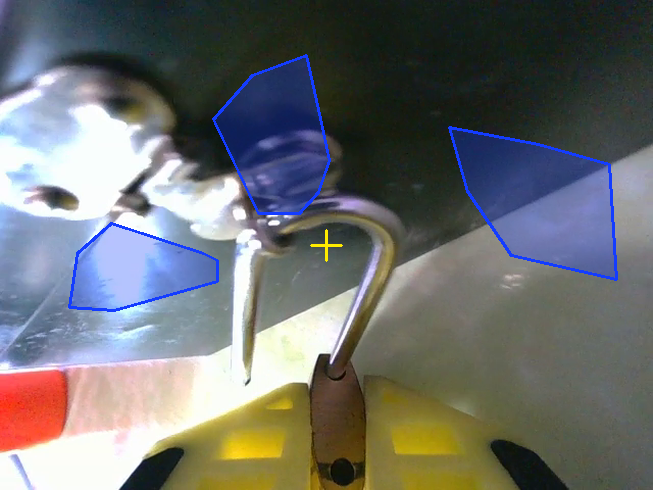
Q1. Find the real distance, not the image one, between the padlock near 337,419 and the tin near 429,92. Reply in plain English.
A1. Close to 6.8 cm.

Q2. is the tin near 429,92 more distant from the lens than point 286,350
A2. nope

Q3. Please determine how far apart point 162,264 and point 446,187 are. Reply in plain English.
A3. It's about 5.6 cm.

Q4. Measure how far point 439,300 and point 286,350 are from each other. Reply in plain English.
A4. 5.7 cm or so.

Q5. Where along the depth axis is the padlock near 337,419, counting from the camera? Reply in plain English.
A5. It's about 8.5 cm away.

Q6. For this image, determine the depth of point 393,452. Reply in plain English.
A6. That's 6.1 cm.

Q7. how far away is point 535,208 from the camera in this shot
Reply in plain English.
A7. 8.2 cm.

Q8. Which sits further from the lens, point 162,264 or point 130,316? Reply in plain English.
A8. Looks like point 130,316.

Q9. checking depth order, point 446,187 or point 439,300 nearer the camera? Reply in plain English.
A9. Point 446,187 is closer to the camera.

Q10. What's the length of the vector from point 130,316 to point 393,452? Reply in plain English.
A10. They're about 7.6 cm apart.

